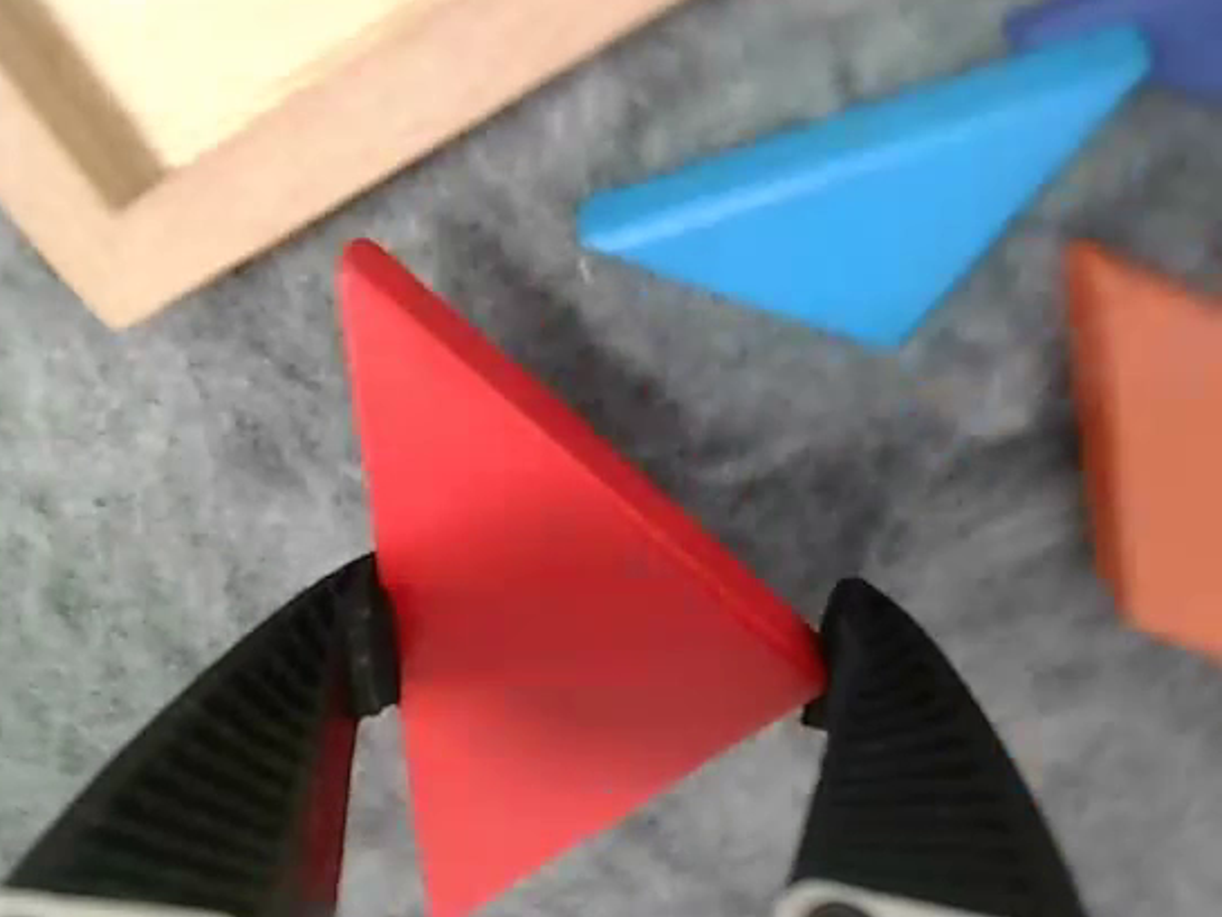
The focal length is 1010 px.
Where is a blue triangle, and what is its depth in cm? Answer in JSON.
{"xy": [886, 198], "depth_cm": 9.1}
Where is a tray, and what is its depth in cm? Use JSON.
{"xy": [236, 189], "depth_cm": 9.7}
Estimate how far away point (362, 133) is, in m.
0.094
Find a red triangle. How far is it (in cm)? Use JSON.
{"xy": [528, 550], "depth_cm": 10.6}
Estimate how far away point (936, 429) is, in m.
0.115
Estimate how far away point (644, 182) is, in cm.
10.0
